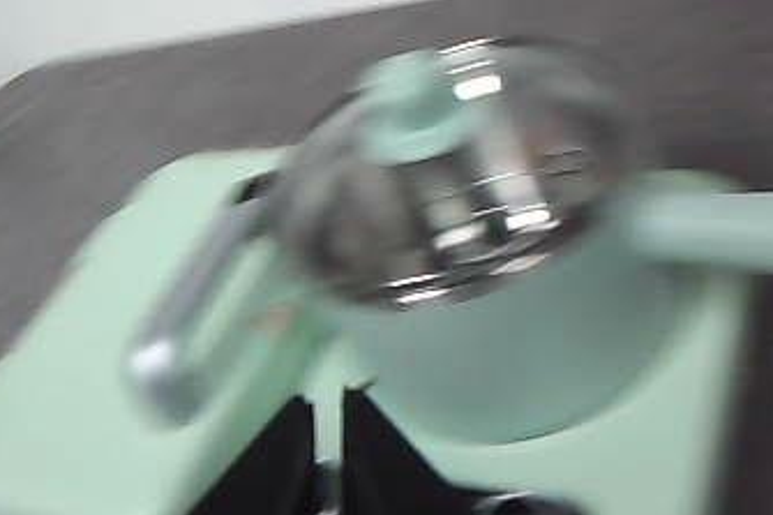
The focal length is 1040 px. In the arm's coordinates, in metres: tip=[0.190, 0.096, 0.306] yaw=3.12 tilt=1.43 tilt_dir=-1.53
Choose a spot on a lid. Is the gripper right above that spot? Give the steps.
Lid: pixel (471, 158)
Going straight down, the gripper lands: below the picture
Offset right in the picture ≈ 0.006 m
Offset up in the picture ≈ 0.264 m
Picture right, in the arm's axes = (cos(yaw), sin(yaw)) = (cos(3.12), sin(3.12)) = (-1.000, 0.022)
Picture up, in the arm's axes = (-sin(yaw), cos(yaw)) = (-0.022, -1.000)
Move = offset right × picture right + offset up × picture up = 0.006 × (-1.000, 0.022) + 0.264 × (-0.022, -1.000) = (-0.012, -0.264) m
New position = tip + move = (0.190, 0.096) + (-0.012, -0.264) = (0.178, -0.168) m
Distance to move = √((-0.012)² + (-0.264)²) = 0.264 m
Lined up (within 0.02 m)? 0.264 ≥ 0.02, so no
